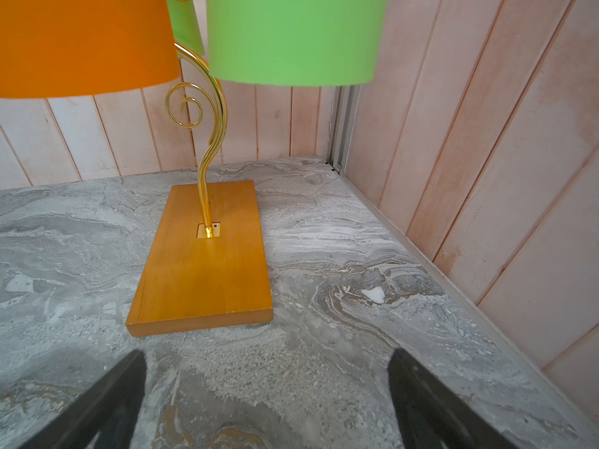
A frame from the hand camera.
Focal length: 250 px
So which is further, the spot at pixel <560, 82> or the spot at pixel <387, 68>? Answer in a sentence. Between the spot at pixel <560, 82> and the spot at pixel <387, 68>, the greater distance from the camera belongs to the spot at pixel <387, 68>.
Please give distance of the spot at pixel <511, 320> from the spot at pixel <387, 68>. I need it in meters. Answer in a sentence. The vector from the spot at pixel <511, 320> to the spot at pixel <387, 68> has a length of 0.343 m.
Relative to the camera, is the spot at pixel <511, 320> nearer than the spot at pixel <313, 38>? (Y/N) N
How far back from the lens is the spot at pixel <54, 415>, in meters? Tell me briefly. The depth of the spot at pixel <54, 415> is 0.152 m.
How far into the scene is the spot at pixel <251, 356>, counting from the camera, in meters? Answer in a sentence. From the look of it, the spot at pixel <251, 356> is 0.200 m from the camera.
